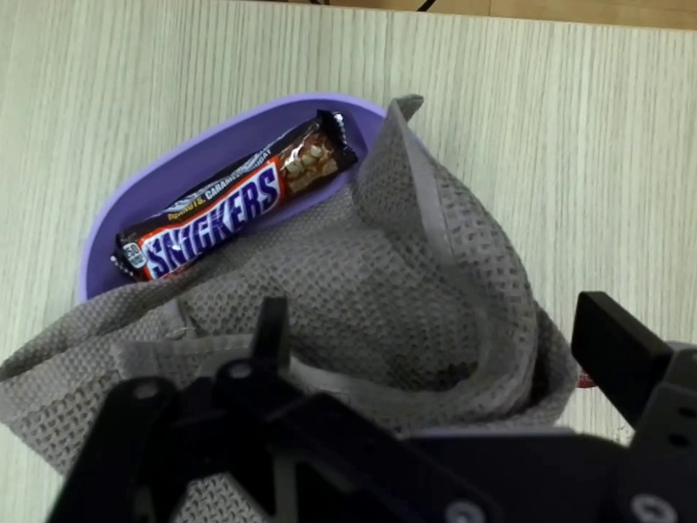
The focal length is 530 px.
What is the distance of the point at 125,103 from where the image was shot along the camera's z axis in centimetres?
28.0

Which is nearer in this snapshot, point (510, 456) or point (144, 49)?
point (510, 456)

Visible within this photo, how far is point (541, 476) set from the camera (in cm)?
8.4

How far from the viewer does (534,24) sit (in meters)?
0.283

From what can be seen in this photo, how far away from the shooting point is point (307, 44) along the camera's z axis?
0.925 ft

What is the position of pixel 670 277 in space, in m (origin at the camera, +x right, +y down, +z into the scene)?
(0.166, 0.008, 0.280)

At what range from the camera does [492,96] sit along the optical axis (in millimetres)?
282

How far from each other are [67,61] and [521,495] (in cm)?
30.4

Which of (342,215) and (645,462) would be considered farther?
(342,215)

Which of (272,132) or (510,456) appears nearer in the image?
(510,456)

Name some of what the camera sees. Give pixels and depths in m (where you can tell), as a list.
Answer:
- bowl (182, 173): 0.260 m
- towel (371, 291)

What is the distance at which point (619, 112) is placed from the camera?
282 millimetres

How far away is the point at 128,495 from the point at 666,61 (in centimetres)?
31.7

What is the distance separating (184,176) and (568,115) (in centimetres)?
20.1

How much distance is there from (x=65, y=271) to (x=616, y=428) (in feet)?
0.981

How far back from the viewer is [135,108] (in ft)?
0.920

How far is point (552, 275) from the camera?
280 millimetres

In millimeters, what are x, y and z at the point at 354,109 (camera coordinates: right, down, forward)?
(3, -73, 253)
